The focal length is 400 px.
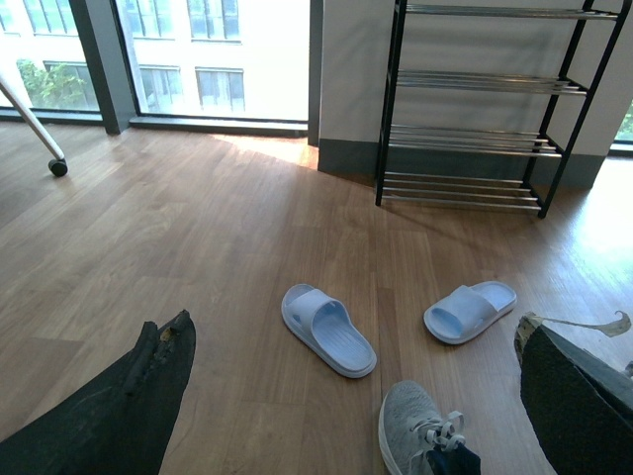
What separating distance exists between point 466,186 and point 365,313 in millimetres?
695

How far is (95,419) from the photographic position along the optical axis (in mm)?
66

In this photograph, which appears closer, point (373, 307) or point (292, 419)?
point (292, 419)

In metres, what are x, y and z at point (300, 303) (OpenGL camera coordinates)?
(-0.030, -0.114, -0.749)

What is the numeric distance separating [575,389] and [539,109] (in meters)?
1.339

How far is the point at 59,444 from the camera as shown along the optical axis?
6.2cm

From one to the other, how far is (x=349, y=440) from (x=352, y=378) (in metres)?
0.107

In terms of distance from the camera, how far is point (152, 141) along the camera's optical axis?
1.624 m

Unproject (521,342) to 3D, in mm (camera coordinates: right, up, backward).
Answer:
(51, -25, -97)

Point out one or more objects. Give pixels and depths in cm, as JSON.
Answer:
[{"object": "castor", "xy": [57, 167], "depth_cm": 132.0}]

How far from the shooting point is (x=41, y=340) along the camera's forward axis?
0.735 metres

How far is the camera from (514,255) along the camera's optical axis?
0.978 m

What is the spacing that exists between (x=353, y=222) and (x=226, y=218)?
359 mm

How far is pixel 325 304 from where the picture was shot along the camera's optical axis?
72.6 cm

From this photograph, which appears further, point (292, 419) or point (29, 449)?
point (292, 419)

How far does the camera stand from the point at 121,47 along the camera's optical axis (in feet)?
5.282

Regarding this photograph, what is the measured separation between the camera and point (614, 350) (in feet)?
2.412

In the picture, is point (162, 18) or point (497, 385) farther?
point (162, 18)
